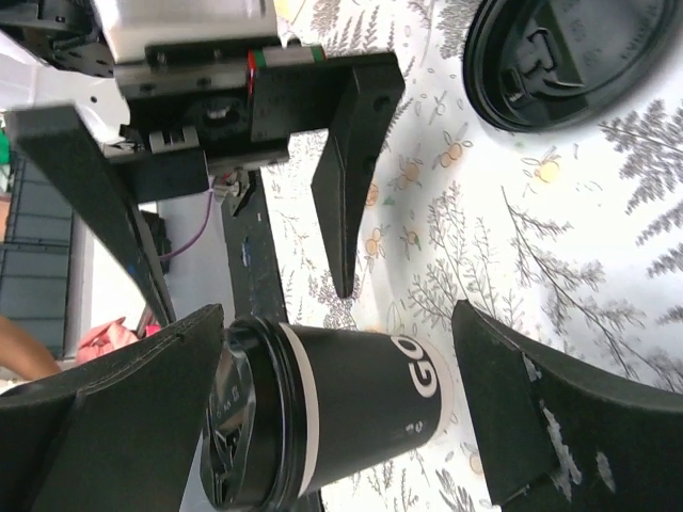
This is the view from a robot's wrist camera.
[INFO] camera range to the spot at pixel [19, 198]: 105.3 inches
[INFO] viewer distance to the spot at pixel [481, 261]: 8.7 inches
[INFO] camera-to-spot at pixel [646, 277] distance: 6.2 inches
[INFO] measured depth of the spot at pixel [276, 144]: 9.1 inches
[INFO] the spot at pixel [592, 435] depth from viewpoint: 2.7 inches
